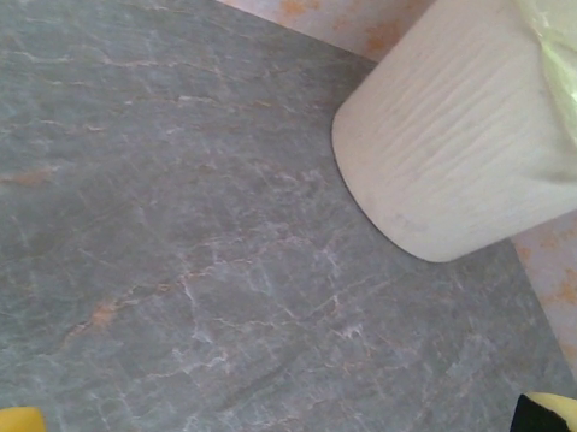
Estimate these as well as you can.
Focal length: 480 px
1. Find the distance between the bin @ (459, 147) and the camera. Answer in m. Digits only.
0.396
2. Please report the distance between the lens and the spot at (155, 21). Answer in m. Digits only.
0.440
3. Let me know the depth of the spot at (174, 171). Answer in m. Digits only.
0.366
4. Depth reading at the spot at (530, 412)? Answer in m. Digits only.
0.084
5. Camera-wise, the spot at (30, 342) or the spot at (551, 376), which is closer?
spot at (30, 342)
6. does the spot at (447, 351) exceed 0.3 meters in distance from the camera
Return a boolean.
True
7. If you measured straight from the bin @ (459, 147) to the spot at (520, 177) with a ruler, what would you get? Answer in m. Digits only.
0.054
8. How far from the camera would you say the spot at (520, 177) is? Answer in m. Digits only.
0.387
